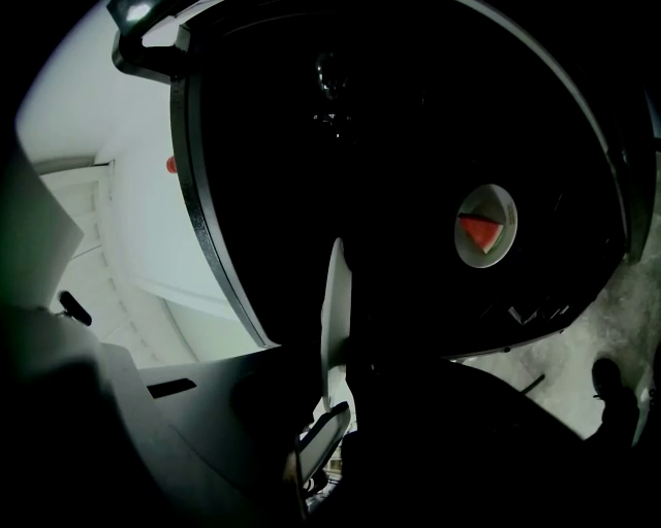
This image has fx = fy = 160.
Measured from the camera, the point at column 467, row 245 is 9.7 inches away.
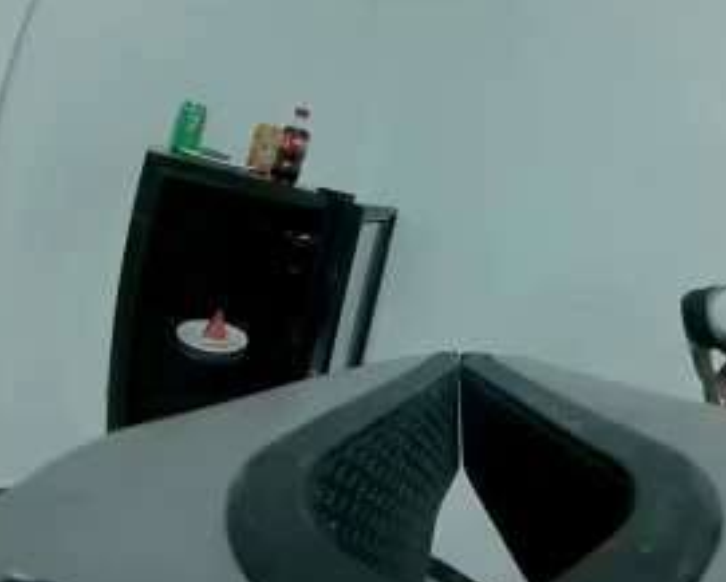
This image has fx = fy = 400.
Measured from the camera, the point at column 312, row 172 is 48.8 inches away.
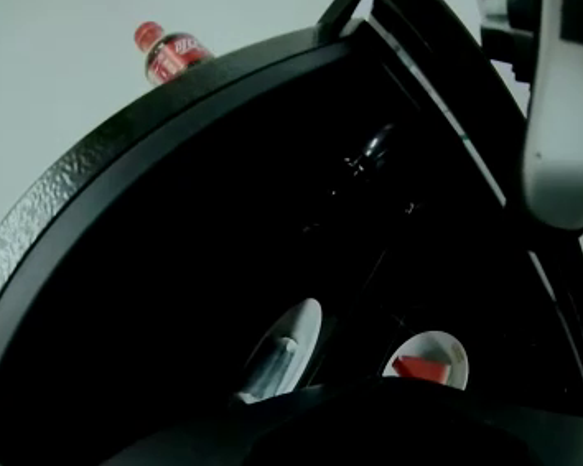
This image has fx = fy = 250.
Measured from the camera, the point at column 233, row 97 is 4.6 inches away.
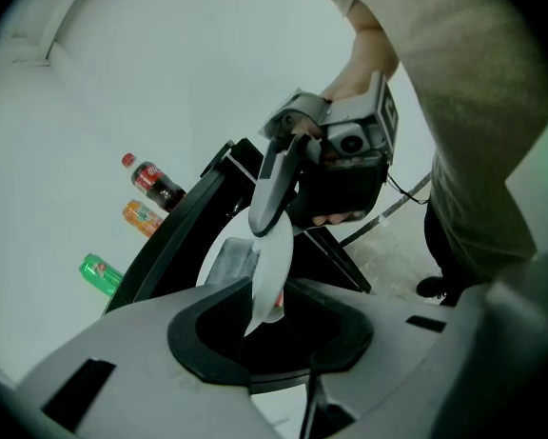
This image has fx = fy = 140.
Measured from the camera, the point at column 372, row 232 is 39.0 inches away.
